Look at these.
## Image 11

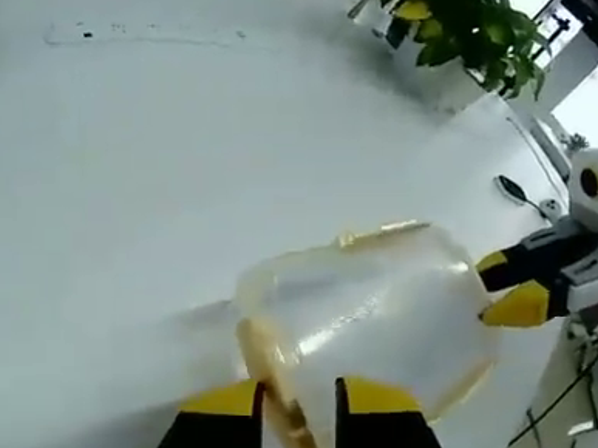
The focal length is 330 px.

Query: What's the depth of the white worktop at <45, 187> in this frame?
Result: 6.9 inches
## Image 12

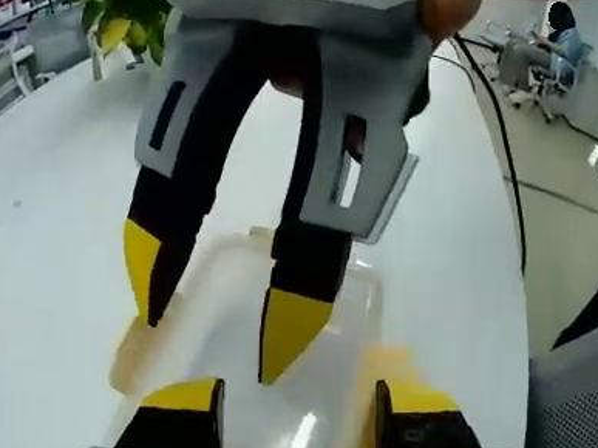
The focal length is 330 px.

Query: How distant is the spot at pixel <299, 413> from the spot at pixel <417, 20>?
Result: 8.4 inches
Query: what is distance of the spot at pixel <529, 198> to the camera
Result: 61.5 inches
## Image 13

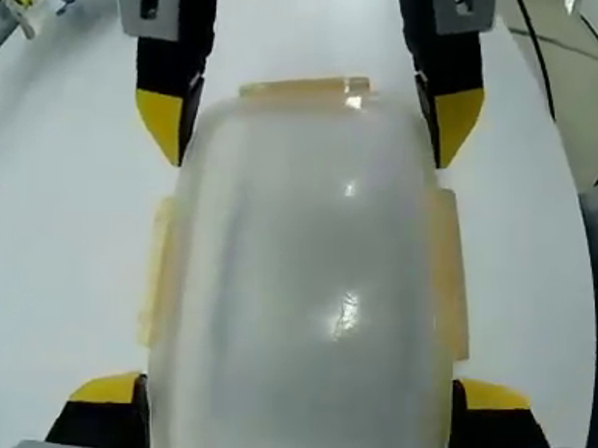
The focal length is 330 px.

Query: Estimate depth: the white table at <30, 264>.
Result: 8.5 inches
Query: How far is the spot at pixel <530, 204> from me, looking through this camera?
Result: 7.0 inches
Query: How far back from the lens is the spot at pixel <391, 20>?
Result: 10.4 inches
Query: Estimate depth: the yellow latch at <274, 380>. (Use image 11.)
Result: 4.5 inches
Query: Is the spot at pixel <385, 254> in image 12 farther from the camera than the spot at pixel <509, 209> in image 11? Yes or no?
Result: no
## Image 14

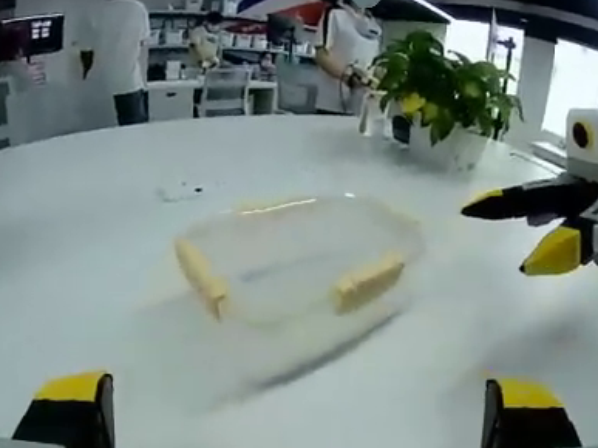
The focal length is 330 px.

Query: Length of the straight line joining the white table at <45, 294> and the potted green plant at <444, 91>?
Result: 30.1 inches
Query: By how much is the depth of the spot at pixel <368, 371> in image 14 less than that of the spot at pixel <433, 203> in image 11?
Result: 6.8 inches
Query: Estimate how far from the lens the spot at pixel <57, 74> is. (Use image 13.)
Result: 13.2 inches
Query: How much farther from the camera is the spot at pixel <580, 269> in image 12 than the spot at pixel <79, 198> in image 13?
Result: 38.1 inches
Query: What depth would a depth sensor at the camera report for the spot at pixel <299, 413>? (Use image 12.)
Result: 7.3 inches
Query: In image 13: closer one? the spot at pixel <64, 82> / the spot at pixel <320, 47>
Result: the spot at pixel <320, 47>
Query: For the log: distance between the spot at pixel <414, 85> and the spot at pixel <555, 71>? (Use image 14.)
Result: 198.0 inches
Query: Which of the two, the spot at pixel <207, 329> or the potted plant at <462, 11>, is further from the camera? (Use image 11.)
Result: the potted plant at <462, 11>
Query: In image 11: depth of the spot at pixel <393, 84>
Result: 22.1 inches
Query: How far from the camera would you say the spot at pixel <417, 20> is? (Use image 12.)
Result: 3.0 inches
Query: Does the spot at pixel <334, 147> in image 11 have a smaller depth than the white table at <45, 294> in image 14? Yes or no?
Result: no
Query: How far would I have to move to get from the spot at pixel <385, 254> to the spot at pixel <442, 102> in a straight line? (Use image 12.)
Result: 15.2 inches
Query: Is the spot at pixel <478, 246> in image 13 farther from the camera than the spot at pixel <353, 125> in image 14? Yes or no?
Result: no
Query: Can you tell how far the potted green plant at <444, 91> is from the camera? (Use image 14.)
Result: 24.7 inches
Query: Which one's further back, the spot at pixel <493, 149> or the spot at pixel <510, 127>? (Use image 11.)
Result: the spot at pixel <510, 127>
